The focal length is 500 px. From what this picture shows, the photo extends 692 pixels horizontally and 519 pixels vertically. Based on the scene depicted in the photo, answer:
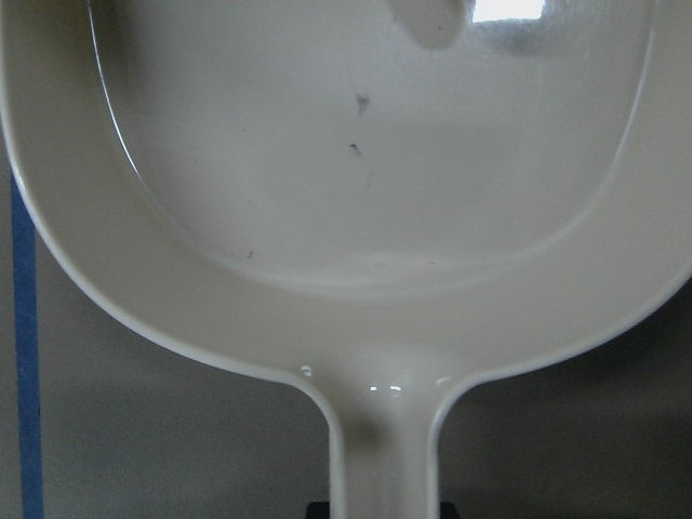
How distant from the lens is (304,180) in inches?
7.29

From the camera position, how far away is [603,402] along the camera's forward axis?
0.672 ft

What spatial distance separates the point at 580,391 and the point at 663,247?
0.082 m

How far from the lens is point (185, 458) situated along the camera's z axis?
218mm

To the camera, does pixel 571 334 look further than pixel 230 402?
No

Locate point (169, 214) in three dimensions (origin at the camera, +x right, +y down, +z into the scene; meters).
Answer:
(-0.066, -0.018, 0.188)

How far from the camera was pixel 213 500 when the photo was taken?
0.220 m

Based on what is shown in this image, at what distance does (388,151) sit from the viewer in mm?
181

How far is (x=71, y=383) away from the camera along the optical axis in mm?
215

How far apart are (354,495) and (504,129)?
0.129m

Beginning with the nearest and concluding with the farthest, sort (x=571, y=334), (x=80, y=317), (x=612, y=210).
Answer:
(x=571, y=334), (x=612, y=210), (x=80, y=317)

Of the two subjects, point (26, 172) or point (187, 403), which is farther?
point (187, 403)

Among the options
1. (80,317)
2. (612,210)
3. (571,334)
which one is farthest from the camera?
(80,317)

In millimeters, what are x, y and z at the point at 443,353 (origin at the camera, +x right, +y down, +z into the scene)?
(29, 27, 152)

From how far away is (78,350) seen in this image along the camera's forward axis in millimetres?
213

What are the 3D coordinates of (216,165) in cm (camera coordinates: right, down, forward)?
(-4.8, -3.6, 18.7)

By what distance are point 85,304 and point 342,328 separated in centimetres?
11.6

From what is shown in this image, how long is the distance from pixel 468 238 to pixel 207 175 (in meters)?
0.099

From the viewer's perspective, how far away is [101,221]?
0.165m

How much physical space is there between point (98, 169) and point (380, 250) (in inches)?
4.06

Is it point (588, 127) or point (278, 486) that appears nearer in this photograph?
point (588, 127)

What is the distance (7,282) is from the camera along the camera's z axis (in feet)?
0.690

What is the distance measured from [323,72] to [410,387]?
0.367ft
